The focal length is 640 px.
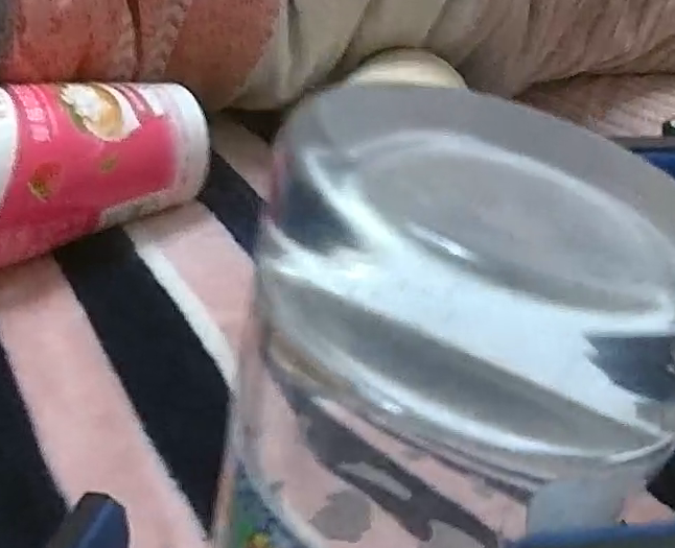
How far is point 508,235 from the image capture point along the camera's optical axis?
0.063 meters

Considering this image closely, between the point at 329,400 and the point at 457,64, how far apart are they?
35.9cm

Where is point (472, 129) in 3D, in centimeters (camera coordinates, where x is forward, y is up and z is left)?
(8.3, 1.9, -1.8)

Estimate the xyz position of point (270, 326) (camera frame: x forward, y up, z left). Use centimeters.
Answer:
(7.0, -0.6, 0.7)

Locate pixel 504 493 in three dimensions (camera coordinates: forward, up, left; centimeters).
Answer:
(6.2, -2.2, -1.7)

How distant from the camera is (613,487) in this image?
6.3 centimetres

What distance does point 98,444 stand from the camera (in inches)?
7.13

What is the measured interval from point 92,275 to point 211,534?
0.122 metres

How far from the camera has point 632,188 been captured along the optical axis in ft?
0.255

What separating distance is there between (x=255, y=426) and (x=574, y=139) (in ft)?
0.193

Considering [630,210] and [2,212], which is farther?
[2,212]

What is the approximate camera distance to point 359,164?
2.76 inches

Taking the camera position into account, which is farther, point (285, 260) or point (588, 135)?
point (588, 135)

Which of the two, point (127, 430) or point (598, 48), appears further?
point (598, 48)

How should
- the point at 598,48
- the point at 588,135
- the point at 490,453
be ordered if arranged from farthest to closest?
the point at 598,48, the point at 588,135, the point at 490,453

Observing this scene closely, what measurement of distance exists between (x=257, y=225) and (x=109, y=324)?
0.094 meters

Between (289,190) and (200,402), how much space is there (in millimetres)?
150

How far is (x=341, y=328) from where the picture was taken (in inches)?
2.47

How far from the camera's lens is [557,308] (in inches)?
2.27

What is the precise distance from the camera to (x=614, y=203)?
0.242 feet

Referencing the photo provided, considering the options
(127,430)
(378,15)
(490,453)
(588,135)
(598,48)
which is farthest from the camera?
(598,48)

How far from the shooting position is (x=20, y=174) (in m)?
0.206

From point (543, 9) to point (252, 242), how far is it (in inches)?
9.52
